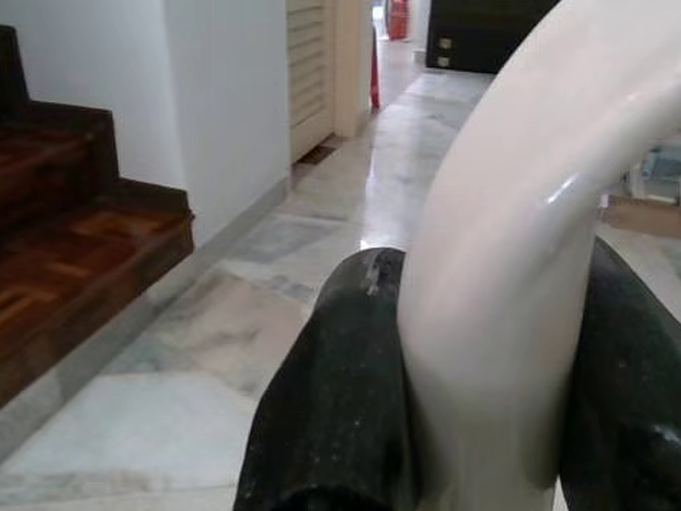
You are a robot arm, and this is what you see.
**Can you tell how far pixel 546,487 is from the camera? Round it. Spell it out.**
seven centimetres

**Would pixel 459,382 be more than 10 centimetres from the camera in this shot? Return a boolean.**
false

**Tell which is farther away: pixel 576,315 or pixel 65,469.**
pixel 65,469

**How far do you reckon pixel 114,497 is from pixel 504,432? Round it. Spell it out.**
one hundred four centimetres

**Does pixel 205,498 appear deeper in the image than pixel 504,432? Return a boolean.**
true

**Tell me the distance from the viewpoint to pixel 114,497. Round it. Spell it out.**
ninety-six centimetres

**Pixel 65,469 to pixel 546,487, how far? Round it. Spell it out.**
one hundred ten centimetres

